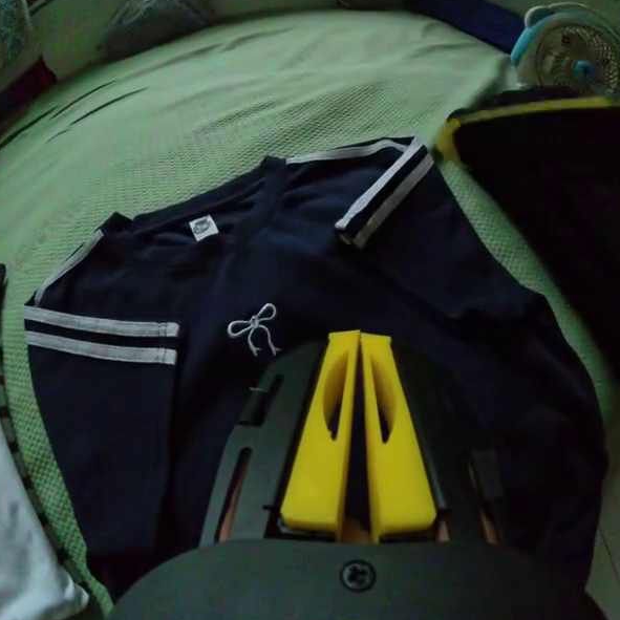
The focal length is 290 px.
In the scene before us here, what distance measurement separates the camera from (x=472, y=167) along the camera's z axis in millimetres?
353

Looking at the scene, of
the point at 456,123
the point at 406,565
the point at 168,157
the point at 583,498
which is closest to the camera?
the point at 406,565

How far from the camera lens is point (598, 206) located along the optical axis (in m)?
0.231

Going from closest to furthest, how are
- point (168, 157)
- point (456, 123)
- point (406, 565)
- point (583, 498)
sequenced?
point (406, 565) < point (583, 498) < point (456, 123) < point (168, 157)

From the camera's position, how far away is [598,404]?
0.203 metres

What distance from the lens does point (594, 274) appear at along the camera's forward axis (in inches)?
8.90

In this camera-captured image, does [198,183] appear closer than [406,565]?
No

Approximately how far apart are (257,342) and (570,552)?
0.402 meters

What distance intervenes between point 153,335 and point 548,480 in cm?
41.6

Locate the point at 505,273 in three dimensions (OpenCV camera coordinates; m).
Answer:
(0.213, -0.048, 0.280)

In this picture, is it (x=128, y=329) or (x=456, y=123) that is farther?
(x=456, y=123)

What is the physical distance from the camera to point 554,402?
0.222 meters

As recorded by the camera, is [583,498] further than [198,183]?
No

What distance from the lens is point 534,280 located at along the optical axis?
294mm

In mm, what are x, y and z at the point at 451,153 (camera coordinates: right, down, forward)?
(197, -240, 376)

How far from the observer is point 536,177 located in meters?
0.264

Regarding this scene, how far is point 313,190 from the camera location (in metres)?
0.335

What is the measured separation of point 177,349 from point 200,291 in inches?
2.51

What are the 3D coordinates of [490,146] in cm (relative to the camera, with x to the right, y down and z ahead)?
(21.4, -21.7, 29.9)

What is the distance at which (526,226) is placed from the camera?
0.304m

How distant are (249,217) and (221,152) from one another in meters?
0.156

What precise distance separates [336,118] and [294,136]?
0.088 metres

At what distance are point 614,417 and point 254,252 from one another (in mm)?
482
